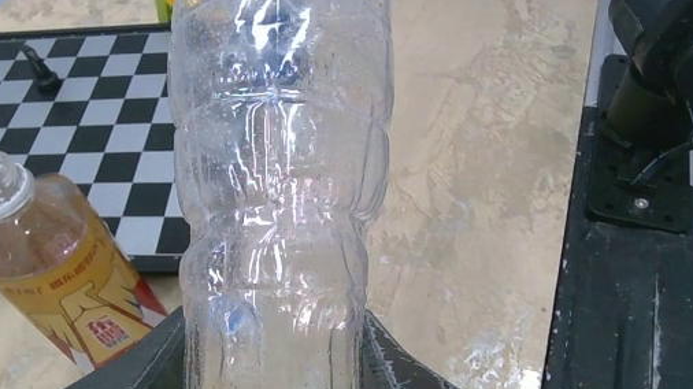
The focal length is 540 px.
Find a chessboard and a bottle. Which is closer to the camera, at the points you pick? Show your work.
Chessboard: pixel (99, 132), depth ≈ 48.6 cm
Bottle: pixel (41, 245), depth ≈ 25.6 cm
Compare the depths: 25.6 < 48.6
Closer to the camera: bottle
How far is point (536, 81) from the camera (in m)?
0.508
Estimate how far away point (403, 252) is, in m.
0.408
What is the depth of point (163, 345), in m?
0.113
